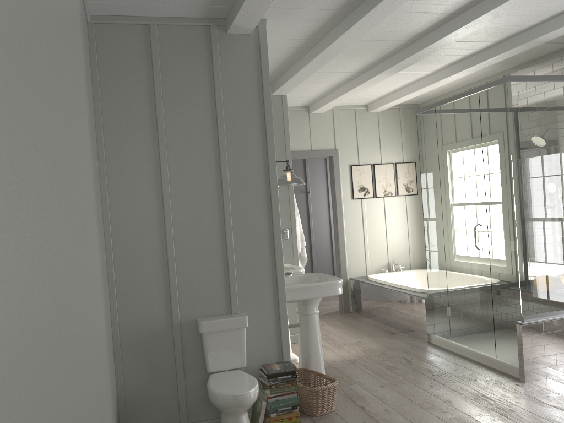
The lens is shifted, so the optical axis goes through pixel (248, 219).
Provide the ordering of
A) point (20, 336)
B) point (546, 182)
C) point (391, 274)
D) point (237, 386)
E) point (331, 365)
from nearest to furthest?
point (20, 336) < point (237, 386) < point (546, 182) < point (331, 365) < point (391, 274)

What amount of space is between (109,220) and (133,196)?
22 centimetres

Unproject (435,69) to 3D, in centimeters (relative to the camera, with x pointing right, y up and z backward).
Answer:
(195, 155, -503)

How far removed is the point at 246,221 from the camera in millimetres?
3336

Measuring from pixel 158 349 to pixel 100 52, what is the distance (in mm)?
1949

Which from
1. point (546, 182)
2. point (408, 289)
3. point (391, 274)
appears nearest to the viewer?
point (546, 182)

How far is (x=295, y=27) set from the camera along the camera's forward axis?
355cm

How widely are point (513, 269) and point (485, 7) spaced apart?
1964mm

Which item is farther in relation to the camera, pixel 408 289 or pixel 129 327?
pixel 408 289

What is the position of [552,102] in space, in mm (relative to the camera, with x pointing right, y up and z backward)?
(2409, 926, -3853)

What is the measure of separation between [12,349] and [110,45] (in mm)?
2916

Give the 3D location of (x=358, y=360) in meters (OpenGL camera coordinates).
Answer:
(1.04, -1.32, -4.55)

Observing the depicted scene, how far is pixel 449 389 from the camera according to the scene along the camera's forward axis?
372 centimetres

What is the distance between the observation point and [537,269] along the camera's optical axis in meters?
3.82

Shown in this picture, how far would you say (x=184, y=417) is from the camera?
322cm

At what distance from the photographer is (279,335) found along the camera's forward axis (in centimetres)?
339

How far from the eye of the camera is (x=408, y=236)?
6.78 metres

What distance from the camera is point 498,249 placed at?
3.97 m

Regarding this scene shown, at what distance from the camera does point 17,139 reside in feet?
2.21

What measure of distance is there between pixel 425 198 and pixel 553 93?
1440 mm

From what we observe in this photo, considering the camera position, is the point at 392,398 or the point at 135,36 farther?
the point at 392,398

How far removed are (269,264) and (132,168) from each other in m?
1.12

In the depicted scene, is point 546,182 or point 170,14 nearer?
point 170,14
